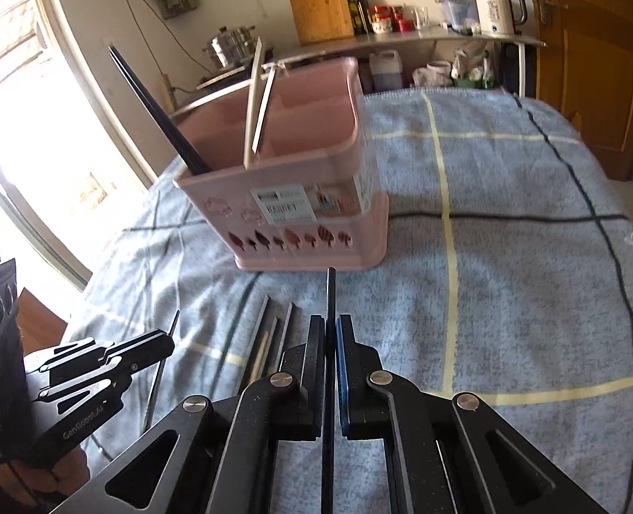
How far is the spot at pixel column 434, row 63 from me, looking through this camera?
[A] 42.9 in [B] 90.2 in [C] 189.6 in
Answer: A
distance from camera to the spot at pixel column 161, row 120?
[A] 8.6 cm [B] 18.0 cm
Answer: B
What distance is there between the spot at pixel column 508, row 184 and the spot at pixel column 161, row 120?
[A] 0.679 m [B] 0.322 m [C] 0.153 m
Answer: B
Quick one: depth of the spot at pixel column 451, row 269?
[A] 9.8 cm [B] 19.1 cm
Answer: B
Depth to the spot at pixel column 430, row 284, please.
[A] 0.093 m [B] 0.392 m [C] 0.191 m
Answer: C
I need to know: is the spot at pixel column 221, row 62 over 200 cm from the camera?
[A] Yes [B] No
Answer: B
